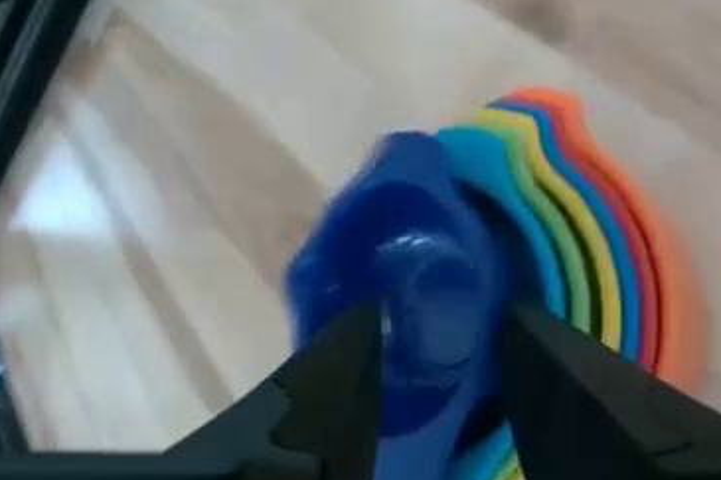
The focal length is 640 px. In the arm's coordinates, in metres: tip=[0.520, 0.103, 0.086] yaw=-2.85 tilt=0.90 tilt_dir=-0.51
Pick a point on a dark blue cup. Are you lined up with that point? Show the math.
Dark blue cup: at (411, 285)
Spot straight below the gripper: (633, 345)
Gap right in the picture ≈ -0.021 m
Gap up in the picture ≈ 0.010 m
Picture right, in the arm's axes = (cos(yaw), sin(yaw)) = (cos(-2.85), sin(-2.85)) = (-0.958, -0.287)
Picture up, in the arm's axes = (-sin(yaw), cos(yaw)) = (0.287, -0.958)
Move = gap right × picture right + gap up × picture up = -0.021 × (-0.958, -0.287) + 0.010 × (0.287, -0.958) = (0.023, -0.004) m
Goal = tip + move = (0.520, 0.103) + (0.023, -0.004) = (0.543, 0.099) m
Distance to move = √(0.023² + (-0.004)²) = 0.023 m
Lined up (within 0.02 m)? 0.023 ≥ 0.02, so no
